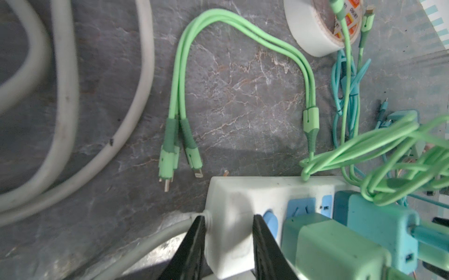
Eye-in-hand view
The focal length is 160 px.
The distance separating the narrow power strip at (233, 191) from the fingertips is 2 cm.
